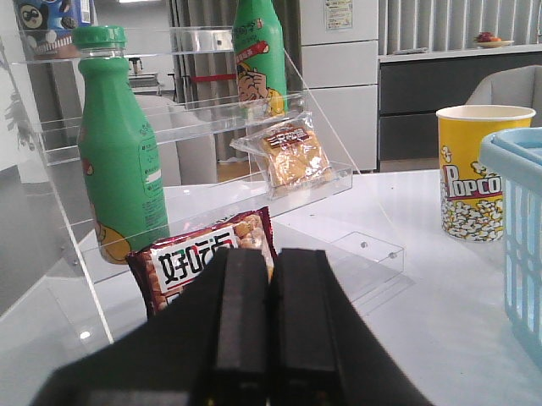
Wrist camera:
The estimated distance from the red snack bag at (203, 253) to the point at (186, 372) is 30.6 cm.
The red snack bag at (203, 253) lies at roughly 36.8 cm from the camera.
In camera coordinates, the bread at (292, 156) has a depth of 50.5 cm.
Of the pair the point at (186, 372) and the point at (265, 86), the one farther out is the point at (265, 86).
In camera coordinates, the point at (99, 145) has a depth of 34.8 cm.
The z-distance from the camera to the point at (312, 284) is 9.5 cm.
